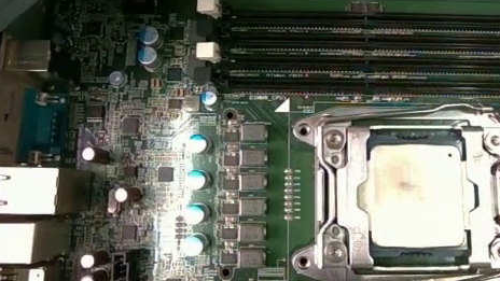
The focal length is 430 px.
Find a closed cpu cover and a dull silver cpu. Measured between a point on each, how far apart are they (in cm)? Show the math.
Closed cpu cover: pixel (349, 194), depth: about 17.6 cm
Dull silver cpu: pixel (414, 187), depth: about 17.6 cm
Offset in the image plane: about 2.7 cm
Depth offset = 17.6 - 17.6 = 0.0 cm
Total distance = sqrt(offset in the image plane^2 + depth offset^2) = sqrt(2.7^2 + 0.0^2) = 2.7 cm
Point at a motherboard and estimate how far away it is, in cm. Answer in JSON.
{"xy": [119, 139], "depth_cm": 18.3}
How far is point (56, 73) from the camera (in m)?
0.168
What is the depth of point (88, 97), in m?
0.186
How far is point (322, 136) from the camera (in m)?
0.182
